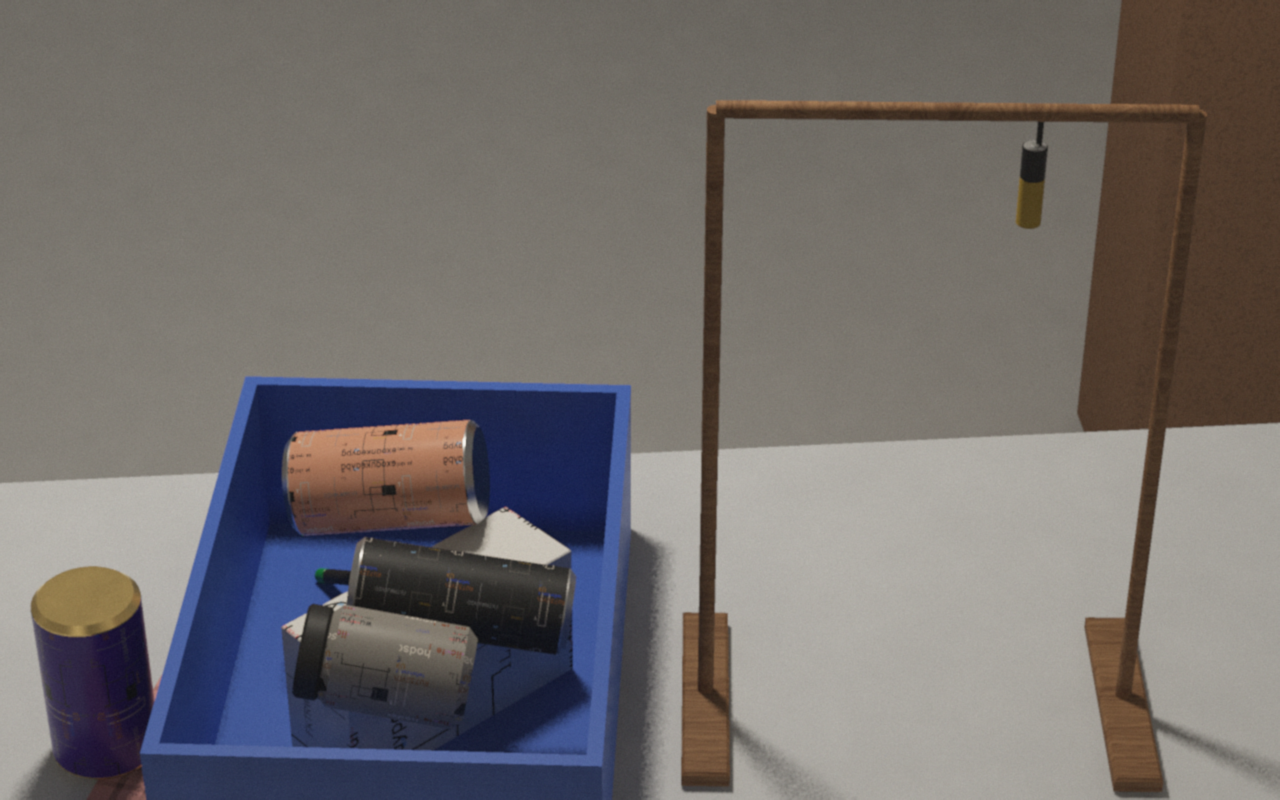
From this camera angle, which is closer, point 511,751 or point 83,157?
point 511,751

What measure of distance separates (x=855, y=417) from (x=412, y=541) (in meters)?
1.47

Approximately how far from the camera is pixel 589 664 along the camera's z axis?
1820 millimetres

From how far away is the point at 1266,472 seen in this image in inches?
78.81

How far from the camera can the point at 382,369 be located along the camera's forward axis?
11.222 ft

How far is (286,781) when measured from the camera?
1.58m

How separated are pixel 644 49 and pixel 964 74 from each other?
470 millimetres

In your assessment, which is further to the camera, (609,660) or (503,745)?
(503,745)

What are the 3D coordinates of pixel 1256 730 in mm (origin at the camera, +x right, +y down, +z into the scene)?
(390, 209, 1772)

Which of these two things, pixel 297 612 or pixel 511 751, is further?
pixel 297 612

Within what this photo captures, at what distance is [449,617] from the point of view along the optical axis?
5.483ft

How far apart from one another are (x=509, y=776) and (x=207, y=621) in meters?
0.25

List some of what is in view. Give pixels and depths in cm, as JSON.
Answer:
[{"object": "battery", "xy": [1031, 184], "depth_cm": 156.4}]

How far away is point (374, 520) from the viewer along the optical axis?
5.788ft

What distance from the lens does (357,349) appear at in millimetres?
3457

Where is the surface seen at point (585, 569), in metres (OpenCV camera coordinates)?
(-0.037, 0.115, 1.903)

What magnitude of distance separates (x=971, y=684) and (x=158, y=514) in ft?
1.91

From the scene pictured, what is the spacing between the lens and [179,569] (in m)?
1.91
